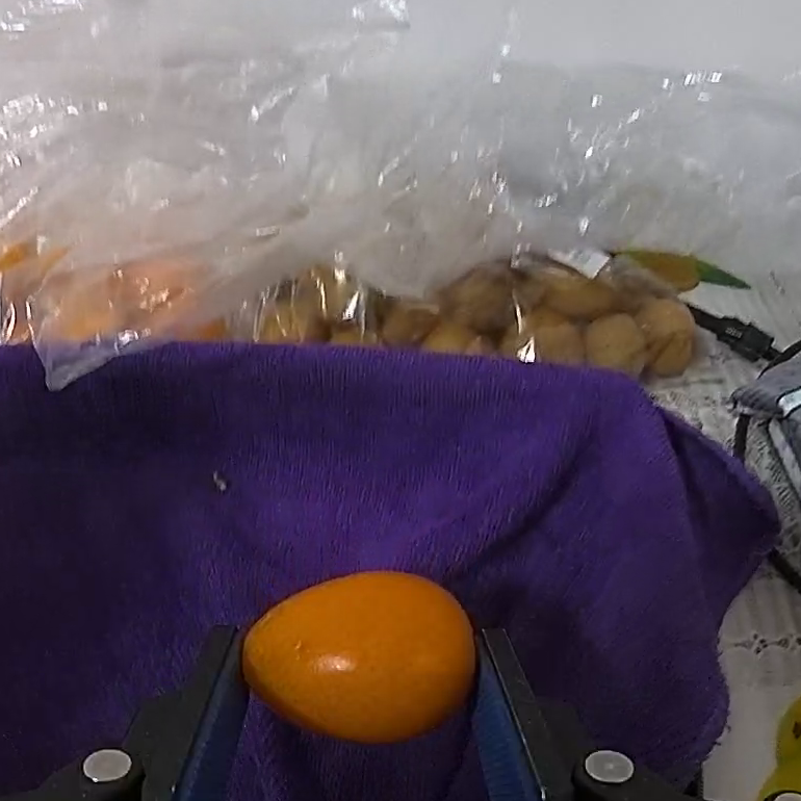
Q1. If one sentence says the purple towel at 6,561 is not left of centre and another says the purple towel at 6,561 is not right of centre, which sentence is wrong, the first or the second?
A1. The first

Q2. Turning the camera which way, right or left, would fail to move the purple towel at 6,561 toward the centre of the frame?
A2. Right

